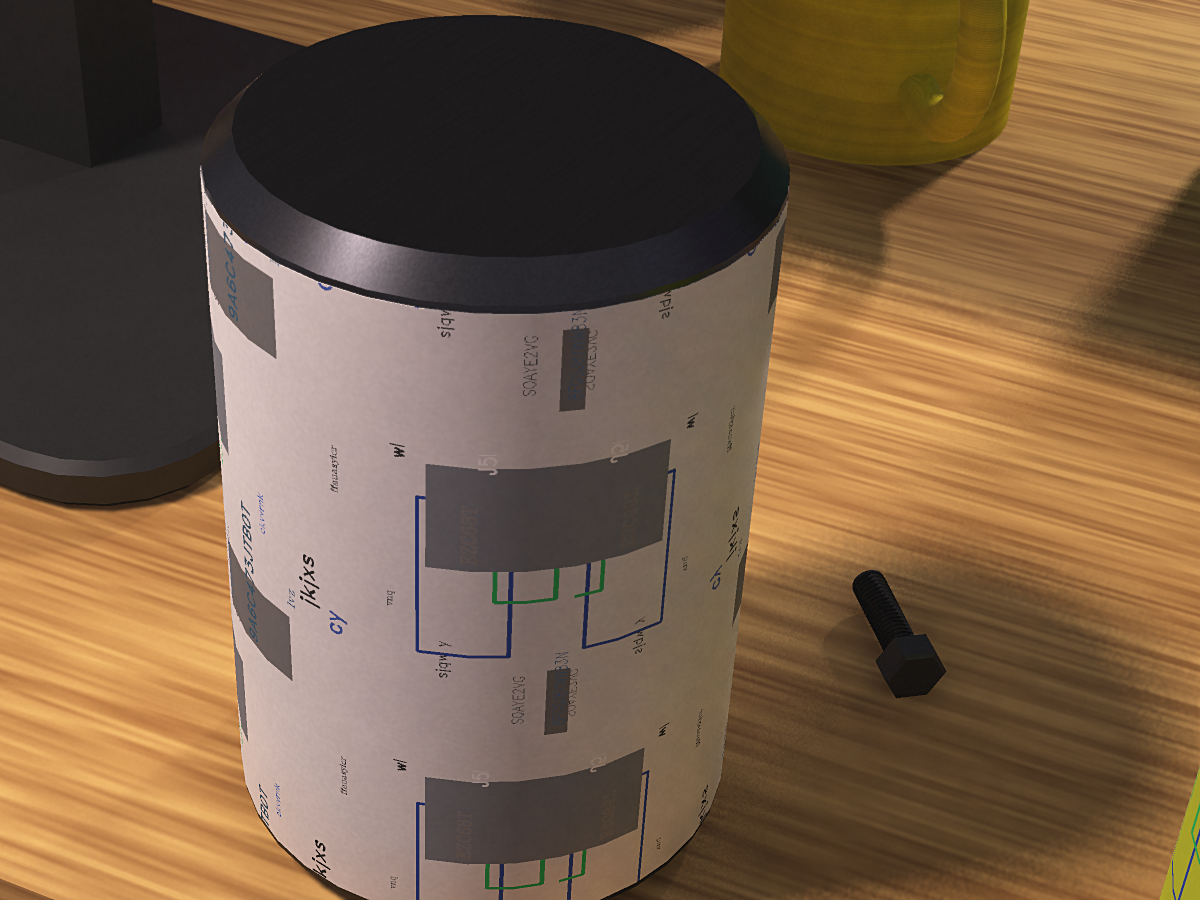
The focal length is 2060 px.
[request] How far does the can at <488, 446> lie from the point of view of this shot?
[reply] 24.2cm
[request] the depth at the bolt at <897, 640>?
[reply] 33.7cm
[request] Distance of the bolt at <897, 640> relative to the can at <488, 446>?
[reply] 11.7cm
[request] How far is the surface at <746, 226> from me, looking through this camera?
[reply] 24.6cm
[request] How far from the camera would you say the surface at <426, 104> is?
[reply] 26.2cm
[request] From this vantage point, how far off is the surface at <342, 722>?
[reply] 27.4cm
